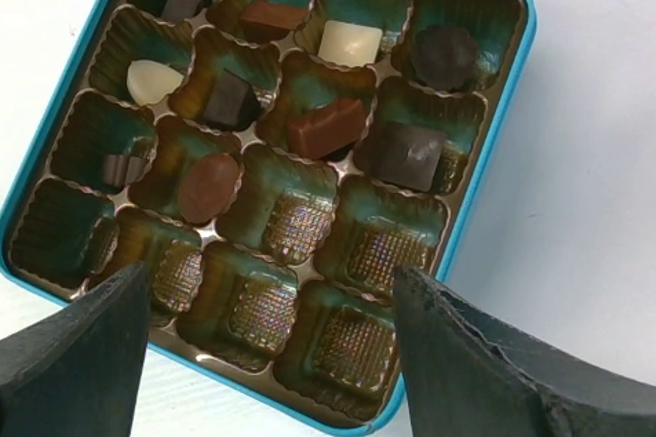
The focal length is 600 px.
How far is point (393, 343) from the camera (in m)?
0.254
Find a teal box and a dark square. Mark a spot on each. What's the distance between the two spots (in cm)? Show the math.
Teal box: at (247, 265), depth: about 26.4 cm
Dark square: at (410, 144), depth: about 25.2 cm
Difference across the image: about 8.7 cm
Depth difference = 26.4 - 25.2 = 1.2 cm
Straight-line distance = sqrt(difference across the image^2 + depth difference^2) = sqrt(8.7^2 + 1.2^2) = 8.8 cm
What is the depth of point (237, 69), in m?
0.276
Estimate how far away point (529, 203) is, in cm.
25.9
